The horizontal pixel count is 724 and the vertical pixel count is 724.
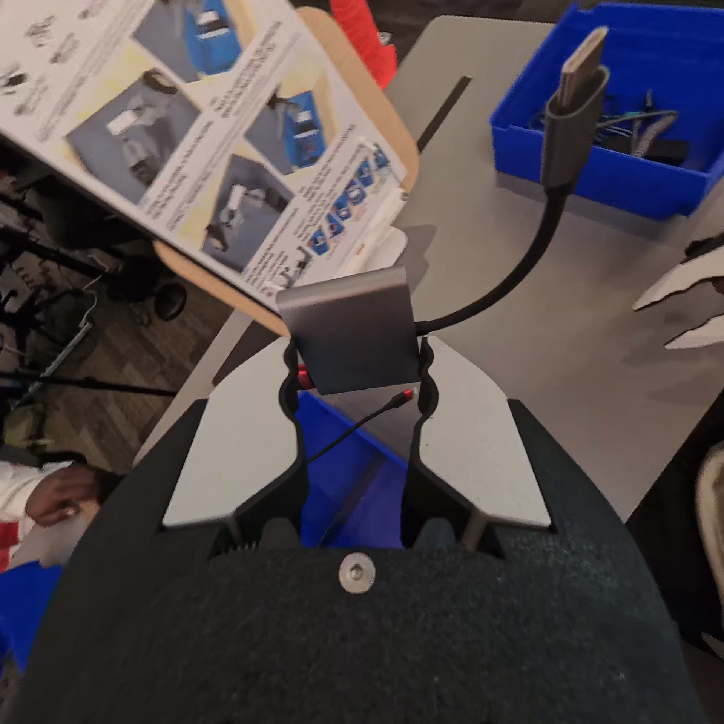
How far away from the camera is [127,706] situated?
0.04 m

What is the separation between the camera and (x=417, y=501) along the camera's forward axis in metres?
0.07

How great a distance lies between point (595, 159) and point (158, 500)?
57.6cm

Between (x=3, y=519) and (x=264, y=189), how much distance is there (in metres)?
0.79

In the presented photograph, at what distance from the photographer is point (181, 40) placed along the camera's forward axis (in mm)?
303

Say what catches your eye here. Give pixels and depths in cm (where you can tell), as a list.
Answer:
- grey table [548, 313]: 46.2 cm
- blue bin [587, 172]
- grey usb hub [348, 333]: 12.6 cm
- thin red-tipped cable [376, 411]

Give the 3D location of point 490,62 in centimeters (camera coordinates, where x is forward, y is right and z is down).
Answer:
(59.3, 25.0, -58.5)

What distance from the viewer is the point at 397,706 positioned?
0.121ft

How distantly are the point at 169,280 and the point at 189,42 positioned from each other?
1.94m

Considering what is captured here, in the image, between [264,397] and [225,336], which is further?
[225,336]

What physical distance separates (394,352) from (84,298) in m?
2.89

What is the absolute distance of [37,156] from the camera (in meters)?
0.29

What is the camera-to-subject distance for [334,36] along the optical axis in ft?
1.16

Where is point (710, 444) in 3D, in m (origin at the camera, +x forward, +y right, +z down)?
(0.470, 0.539, 0.128)

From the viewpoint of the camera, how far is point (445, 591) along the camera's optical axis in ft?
0.15

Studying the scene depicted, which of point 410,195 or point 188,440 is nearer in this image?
point 188,440

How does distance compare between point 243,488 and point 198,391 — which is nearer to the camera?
point 243,488

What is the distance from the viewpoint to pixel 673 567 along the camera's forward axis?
0.45 metres
